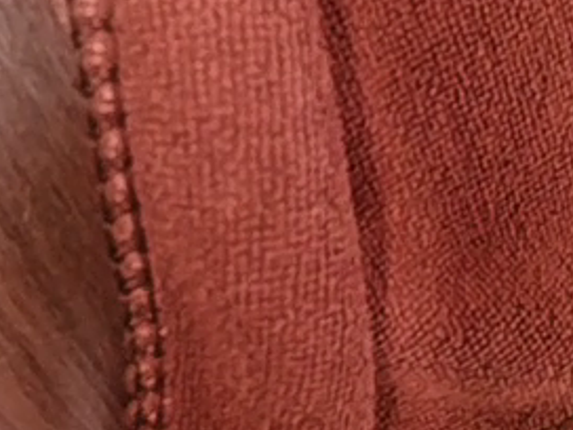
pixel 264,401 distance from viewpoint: 9 centimetres
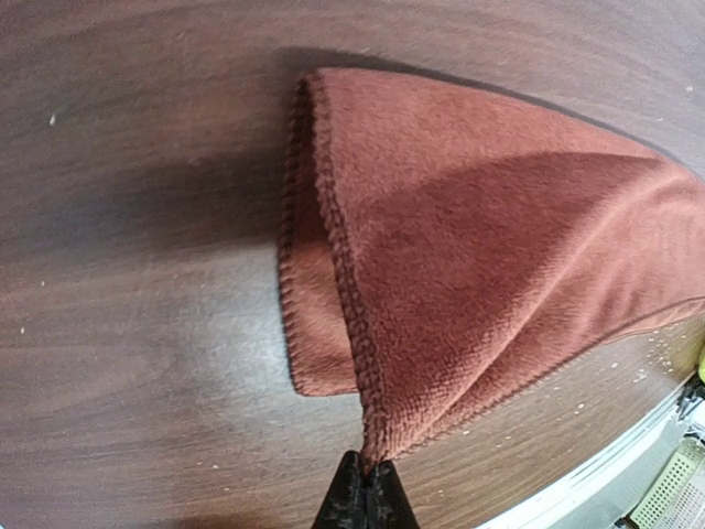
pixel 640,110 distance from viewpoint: 19 centimetres
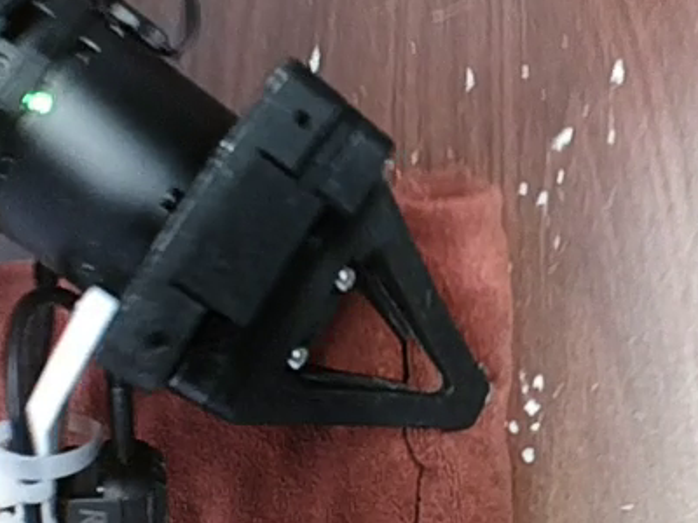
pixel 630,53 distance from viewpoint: 18 centimetres
